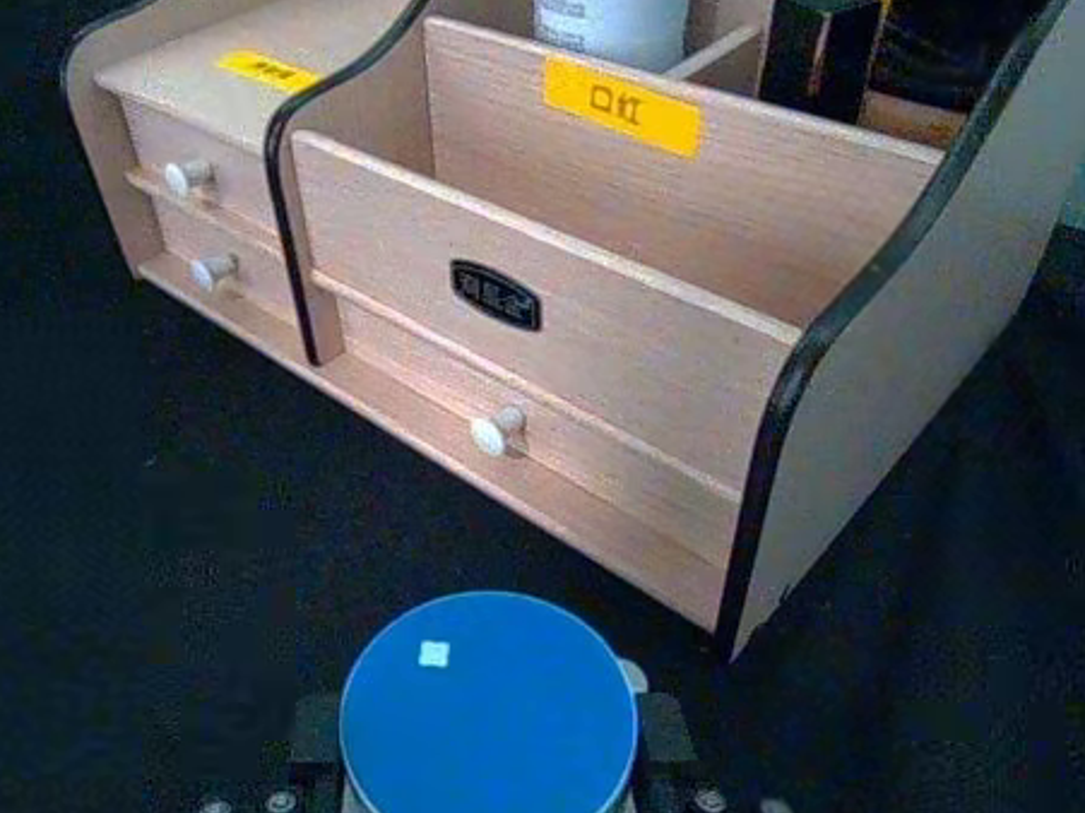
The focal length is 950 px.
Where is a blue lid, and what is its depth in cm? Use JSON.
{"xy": [489, 710], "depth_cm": 14.9}
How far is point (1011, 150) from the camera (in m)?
0.216
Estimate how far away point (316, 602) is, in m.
0.260
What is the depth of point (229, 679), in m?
0.244
